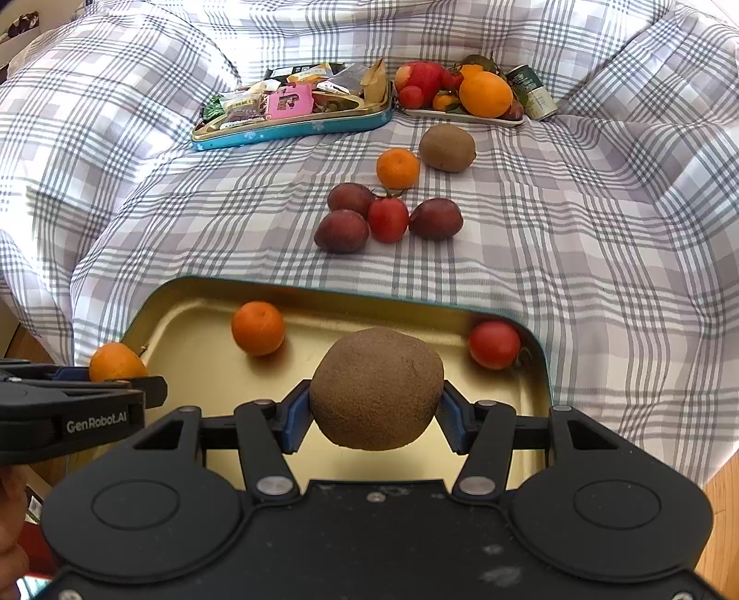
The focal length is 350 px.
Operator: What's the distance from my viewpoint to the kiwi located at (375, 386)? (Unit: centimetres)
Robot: 11.3 centimetres
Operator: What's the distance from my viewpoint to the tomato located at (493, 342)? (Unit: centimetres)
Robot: 22.3 centimetres
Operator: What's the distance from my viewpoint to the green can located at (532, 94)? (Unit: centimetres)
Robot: 43.6 centimetres
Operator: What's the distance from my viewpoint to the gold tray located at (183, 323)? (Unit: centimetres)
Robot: 26.0 centimetres
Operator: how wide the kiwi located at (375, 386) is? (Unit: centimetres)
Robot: 4.5 centimetres
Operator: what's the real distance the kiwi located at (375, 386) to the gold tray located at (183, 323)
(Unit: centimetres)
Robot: 22.2 centimetres
